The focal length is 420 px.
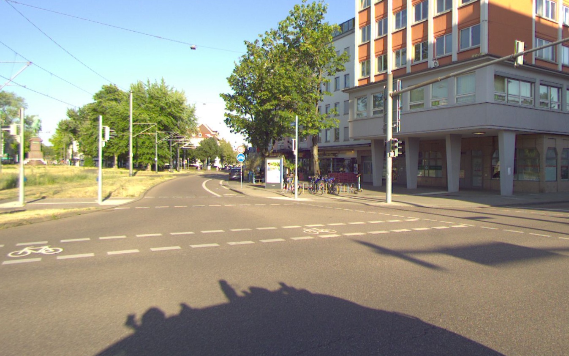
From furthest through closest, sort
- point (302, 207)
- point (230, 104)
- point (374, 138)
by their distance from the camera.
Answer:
point (230, 104), point (374, 138), point (302, 207)

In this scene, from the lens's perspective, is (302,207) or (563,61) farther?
(563,61)

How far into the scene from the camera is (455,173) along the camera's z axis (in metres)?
29.1

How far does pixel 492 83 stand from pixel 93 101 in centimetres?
7604

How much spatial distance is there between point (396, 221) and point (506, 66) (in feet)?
59.3

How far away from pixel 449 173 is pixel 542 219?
56.4ft

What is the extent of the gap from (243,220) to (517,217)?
342 inches

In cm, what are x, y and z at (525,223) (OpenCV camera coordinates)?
(694, 125, 1168)

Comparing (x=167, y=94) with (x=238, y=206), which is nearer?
(x=238, y=206)

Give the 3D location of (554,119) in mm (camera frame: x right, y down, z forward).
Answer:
(18307, -3781, 27128)

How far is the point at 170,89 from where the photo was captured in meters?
76.0

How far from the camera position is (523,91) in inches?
1013

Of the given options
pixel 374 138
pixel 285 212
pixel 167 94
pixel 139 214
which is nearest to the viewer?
pixel 139 214

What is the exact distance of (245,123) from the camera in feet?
132

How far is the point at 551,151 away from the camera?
28.0 m

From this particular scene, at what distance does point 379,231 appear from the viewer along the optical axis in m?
9.91

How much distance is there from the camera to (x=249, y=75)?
3972 cm

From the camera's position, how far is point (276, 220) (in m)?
11.8

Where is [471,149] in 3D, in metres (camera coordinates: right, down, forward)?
(14.94, -2.18, 32.46)

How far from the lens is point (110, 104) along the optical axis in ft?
243

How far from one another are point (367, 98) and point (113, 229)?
87.6ft

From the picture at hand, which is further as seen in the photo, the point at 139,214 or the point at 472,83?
the point at 472,83

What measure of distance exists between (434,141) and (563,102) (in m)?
10.4
